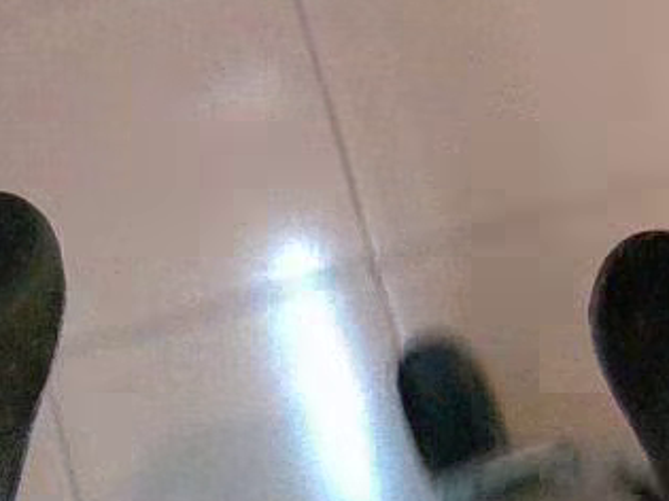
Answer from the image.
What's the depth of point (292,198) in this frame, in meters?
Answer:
about 0.689 m
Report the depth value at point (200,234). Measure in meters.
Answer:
about 0.690 m
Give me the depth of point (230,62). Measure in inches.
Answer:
about 27.3 in
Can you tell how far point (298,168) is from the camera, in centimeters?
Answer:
about 68.9 cm
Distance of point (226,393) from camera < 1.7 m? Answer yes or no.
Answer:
yes
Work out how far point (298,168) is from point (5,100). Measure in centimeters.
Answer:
about 25.3 cm
